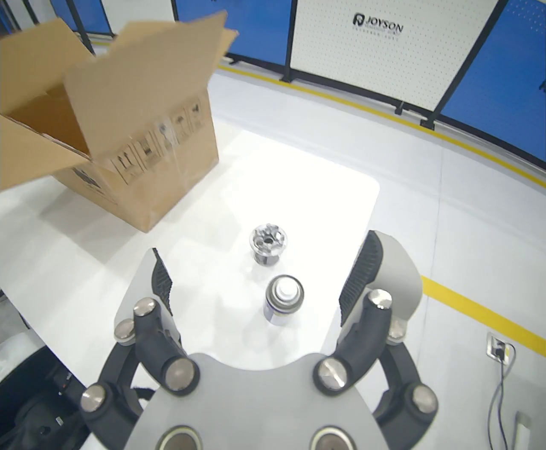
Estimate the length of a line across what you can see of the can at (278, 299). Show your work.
Physical size ≈ 4.1 cm
Opposite edges: (265, 297), (302, 303)
Apparent size = sqrt((302 - 265)^2 + (303 - 297)^2) = 37 px
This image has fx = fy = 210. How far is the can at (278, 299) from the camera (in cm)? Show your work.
Depth = focal length * physical size / apparent size = 210 * 4.1 / 37 = 23.3 cm
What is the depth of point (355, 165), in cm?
145.9
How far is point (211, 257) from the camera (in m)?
0.350
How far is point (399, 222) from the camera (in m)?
1.201
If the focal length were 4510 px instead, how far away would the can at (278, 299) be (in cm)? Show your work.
Depth = focal length * physical size / apparent size = 4510 * 4.1 / 37 = 499.8 cm
